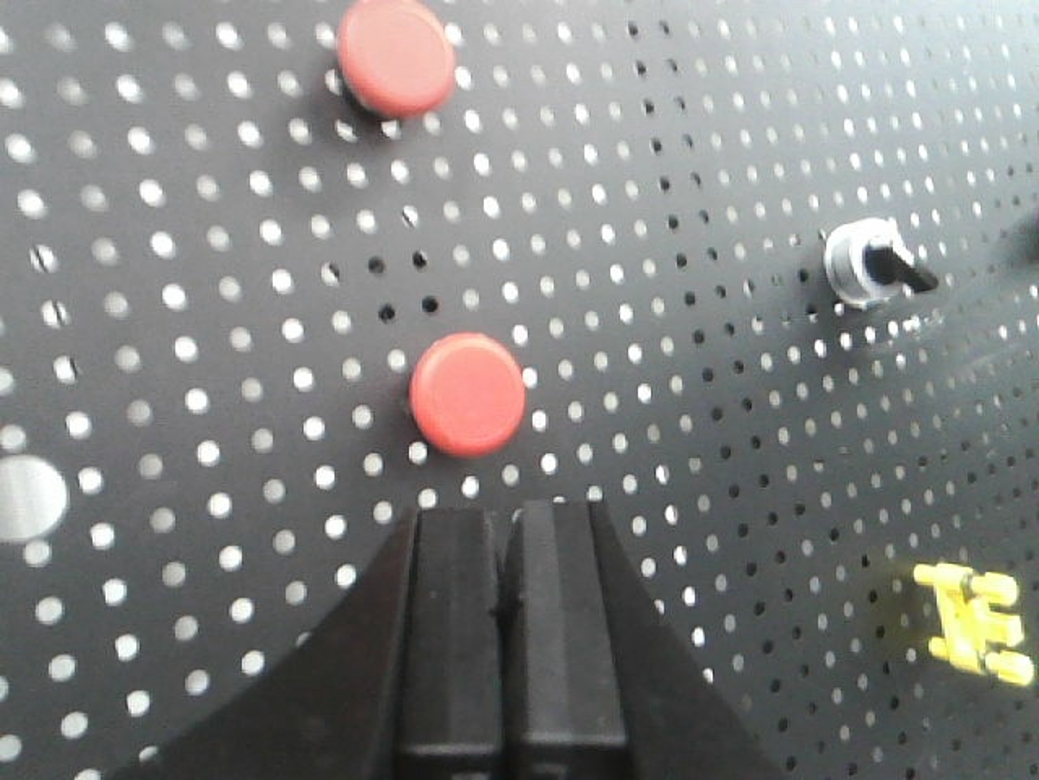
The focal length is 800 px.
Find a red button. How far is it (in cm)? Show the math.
Pixel: (398, 54)
Opposite edges: (338, 59), (453, 59)
Apparent span = 453 - 338 = 115 px
True span ≈ 3.7 cm
Distance from the camera = focal length * true span / apparent span = 800 * 3.7 / 115 = 25.7 cm
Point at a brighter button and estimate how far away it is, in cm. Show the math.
Pixel: (468, 395)
Opposite edges: (466, 332), (466, 455)
Apparent span = 455 - 332 = 123 px
True span ≈ 3.9 cm
Distance from the camera = focal length * true span / apparent span = 800 * 3.9 / 123 = 25.4 cm
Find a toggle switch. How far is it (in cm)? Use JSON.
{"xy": [872, 265], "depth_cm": 33.4}
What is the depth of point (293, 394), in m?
0.248
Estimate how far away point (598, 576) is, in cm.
9.4
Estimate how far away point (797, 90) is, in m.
0.350
